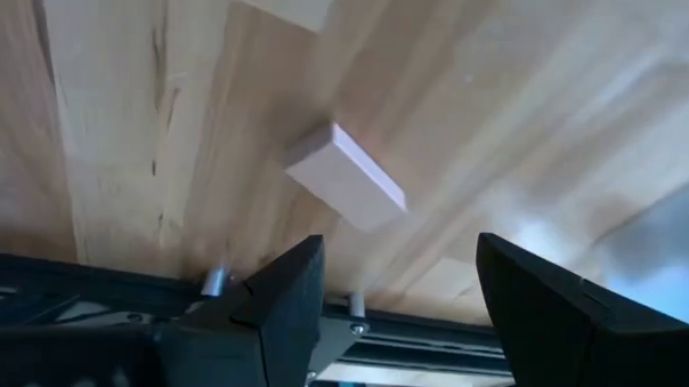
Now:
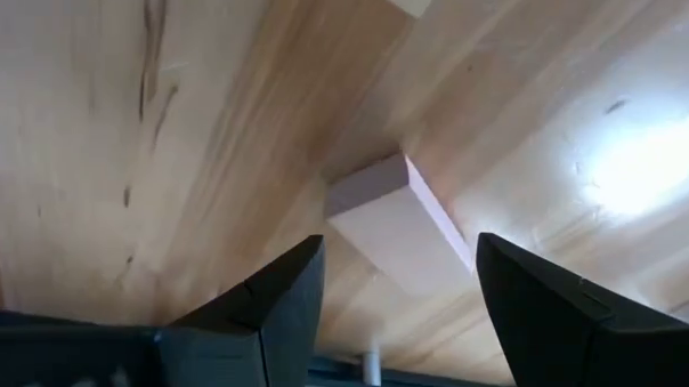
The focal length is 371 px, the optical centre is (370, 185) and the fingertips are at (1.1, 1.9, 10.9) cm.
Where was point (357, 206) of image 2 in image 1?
[302, 159]
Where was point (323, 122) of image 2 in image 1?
[273, 105]
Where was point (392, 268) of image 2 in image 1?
[346, 210]
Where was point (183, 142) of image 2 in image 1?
[186, 125]
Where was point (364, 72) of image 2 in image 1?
[291, 73]
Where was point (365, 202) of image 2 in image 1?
[305, 154]
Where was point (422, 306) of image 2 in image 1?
[385, 246]
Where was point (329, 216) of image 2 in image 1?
[284, 168]
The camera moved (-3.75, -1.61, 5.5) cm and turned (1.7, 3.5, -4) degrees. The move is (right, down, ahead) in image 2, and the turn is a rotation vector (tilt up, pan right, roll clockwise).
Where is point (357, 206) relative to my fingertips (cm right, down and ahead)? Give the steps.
Same point in image 1: (302, 159)
Lens distortion: small
With the camera's turn undone = (302, 159) rotated by (-1.7, -3.5, 4) degrees = (280, 164)
Parallax in x = 280 − 357 = -77 px
Pixels from centre = 280 − 370 = -90 px
Depth = (focal length × move right − pixels from centre × move ahead) / parallax = (371 × (-3.75) − (-90) × 5.5) / (-77) = (-1391.25 − (-495)) / (-77) = -896.25 / (-77) = 11.6 cm
Right of the camera = (x − centre x) × depth / focal length = (357 − 370) × 11.6 / 371 = -0.4 cm
Down from the camera = (y − centre y) × depth / focal length = (206 − 185) × 11.6 / 371 = 0.7 cm
Offset = (right, down, depth) − fingertips = (-0.4, 0.7, 11.6) − (1.1, 1.9, 10.9) = (-1.5, -1.2, 0.7) cm
Between the fingers? maybe
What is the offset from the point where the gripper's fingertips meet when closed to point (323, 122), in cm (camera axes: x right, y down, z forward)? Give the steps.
Same point in image 1: (273, 105)
Lens distortion: small
With the camera's turn undone = (273, 105) rotated by (-1.7, -3.5, 4) degrees = (255, 108)
Parallax in x = 255 − 323 = -68 px
Pixels from centre = 255 − 370 = -115 px
Depth = (focal length × move right − pixels from centre × move ahead) / parallax = (371 × (-3.75) − (-115) × 5.5) / (-68) = (-1391.25 − (-632.5)) / (-68) = -758.75 / (-68) = 11.2 cm
Right of the camera = (x − centre x) × depth / focal length = (323 − 370) × 11.2 / 371 = -1.4 cm
Down from the camera = (y − centre y) × depth / focal length = (122 − 185) × 11.2 / 371 = -1.9 cm
Offset = (right, down, depth) − fingertips = (-1.4, -1.9, 11.2) − (1.1, 1.9, 10.9) = (-2.5, -3.8, 0.3) cm
Between the fingers? no
